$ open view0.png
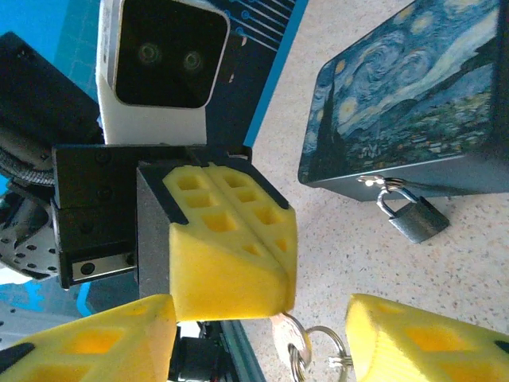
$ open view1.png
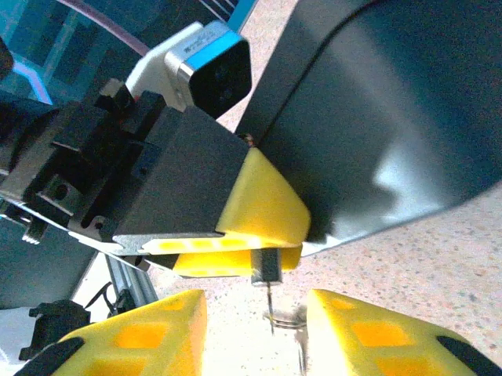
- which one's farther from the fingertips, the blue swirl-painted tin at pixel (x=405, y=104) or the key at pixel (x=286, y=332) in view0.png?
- The blue swirl-painted tin.
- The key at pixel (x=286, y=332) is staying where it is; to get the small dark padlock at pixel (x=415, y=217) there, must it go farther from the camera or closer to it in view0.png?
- Closer.
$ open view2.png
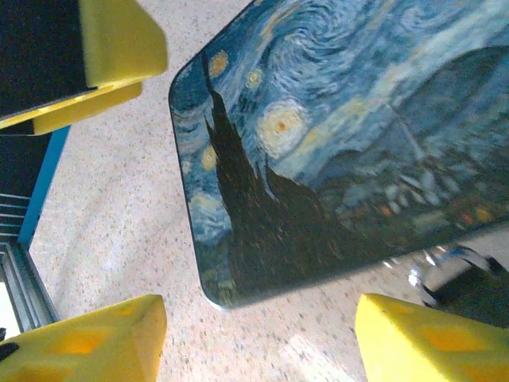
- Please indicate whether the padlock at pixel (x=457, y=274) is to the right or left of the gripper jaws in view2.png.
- Right.
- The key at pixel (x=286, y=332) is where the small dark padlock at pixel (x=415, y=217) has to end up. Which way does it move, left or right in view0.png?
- Left.
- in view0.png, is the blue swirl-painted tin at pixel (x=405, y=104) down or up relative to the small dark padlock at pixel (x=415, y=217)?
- Up.
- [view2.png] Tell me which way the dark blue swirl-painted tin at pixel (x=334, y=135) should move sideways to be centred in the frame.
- Left.
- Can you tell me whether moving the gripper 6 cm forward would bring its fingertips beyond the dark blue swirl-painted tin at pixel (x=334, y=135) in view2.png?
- Yes.
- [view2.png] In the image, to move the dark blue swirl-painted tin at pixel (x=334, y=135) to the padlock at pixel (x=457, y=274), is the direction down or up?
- Down.
